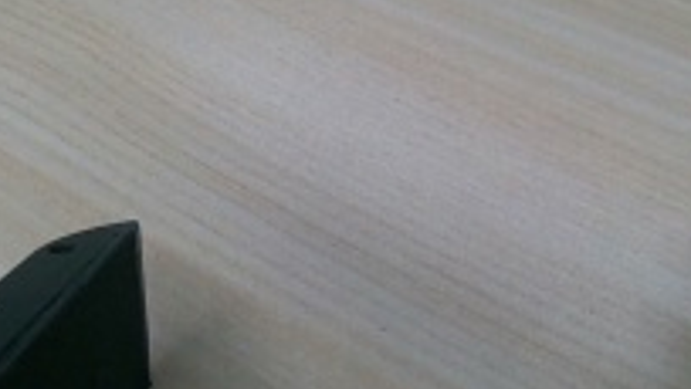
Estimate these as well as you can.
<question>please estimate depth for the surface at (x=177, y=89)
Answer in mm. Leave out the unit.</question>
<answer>126</answer>
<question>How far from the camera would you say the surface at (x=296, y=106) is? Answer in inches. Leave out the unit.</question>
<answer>4.9</answer>
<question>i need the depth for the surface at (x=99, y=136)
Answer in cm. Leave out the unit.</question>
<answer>12.2</answer>
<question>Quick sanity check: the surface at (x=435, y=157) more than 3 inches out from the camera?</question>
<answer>Yes.</answer>
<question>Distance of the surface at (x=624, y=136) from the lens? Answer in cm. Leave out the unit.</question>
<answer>11.9</answer>
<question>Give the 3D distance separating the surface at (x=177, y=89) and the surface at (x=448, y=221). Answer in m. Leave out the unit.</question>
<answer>0.051</answer>
